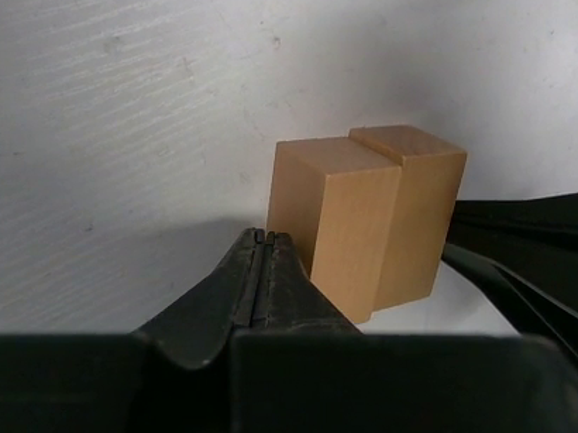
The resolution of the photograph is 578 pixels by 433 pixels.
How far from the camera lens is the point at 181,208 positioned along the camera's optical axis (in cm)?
14.4

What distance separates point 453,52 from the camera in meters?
0.173

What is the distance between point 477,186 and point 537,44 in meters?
0.055

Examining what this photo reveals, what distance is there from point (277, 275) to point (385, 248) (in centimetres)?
5.7

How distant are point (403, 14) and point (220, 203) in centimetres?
7.5

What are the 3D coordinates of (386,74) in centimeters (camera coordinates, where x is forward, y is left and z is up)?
(16.2, -2.9, 4.2)

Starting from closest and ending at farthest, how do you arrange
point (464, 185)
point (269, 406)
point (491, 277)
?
point (269, 406) < point (491, 277) < point (464, 185)

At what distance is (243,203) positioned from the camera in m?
0.154

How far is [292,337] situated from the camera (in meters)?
0.035

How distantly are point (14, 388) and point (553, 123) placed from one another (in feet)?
0.743

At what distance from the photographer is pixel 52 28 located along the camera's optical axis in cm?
11.0

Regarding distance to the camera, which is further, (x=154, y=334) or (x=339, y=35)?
(x=339, y=35)

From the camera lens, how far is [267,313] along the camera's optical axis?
0.294ft

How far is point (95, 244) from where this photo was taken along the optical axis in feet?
0.446

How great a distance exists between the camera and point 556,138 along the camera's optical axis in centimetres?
22.4

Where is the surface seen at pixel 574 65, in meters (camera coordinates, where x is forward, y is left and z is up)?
(0.210, -0.110, 0.058)

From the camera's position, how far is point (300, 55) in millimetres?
144

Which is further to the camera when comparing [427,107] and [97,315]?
[427,107]

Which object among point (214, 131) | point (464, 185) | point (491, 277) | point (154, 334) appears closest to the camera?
point (154, 334)

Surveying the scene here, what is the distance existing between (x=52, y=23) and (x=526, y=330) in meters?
0.162

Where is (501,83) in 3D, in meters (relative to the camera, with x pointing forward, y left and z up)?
(0.192, -0.075, 0.047)

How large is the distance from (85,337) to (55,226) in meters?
0.102

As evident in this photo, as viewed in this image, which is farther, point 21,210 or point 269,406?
point 21,210
